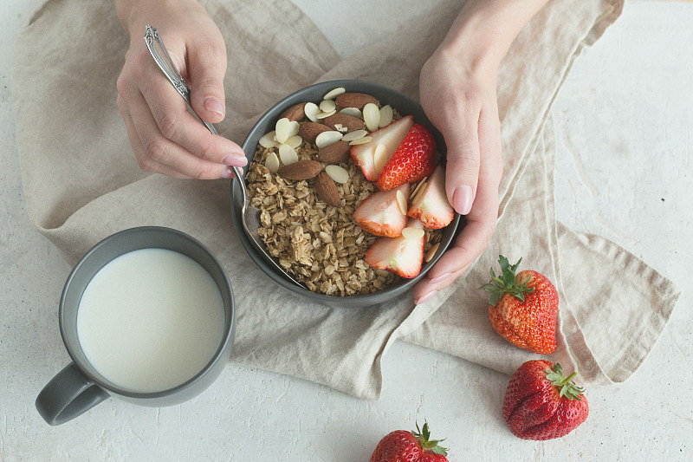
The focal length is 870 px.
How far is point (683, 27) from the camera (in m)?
0.615
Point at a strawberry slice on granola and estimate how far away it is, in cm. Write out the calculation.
Pixel: (384, 211)
Edges: (361, 227), (411, 188)
Size in the image = √((411 - 361)² + (227 - 188)²) = 63 px
Real size ≈ 3.6 cm
Distance = focal length × real size / size in the image = 870 × 3.6 / 63 = 49.7 cm
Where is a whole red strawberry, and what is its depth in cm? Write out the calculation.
Pixel: (523, 308)
Edges: (499, 257), (547, 354)
Size in the image = √((547 - 499)² + (354 - 257)²) = 108 px
Real size ≈ 6.5 cm
Distance = focal length × real size / size in the image = 870 × 6.5 / 108 = 52.4 cm
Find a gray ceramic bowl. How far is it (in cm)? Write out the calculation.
Pixel: (316, 99)
Edges: (330, 81), (344, 305)
Size in the image = √((344 - 330)² + (305 - 81)²) = 224 px
Real size ≈ 13.6 cm
Distance = focal length × real size / size in the image = 870 × 13.6 / 224 = 52.8 cm
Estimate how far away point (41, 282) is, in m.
0.547
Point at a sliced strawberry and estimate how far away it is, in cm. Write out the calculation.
Pixel: (410, 159)
Edges: (384, 190), (432, 133)
Size in the image = √((432 - 384)² + (190 - 133)²) = 75 px
Real size ≈ 4.3 cm
Distance = focal length × real size / size in the image = 870 × 4.3 / 75 = 49.9 cm
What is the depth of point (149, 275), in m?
0.485
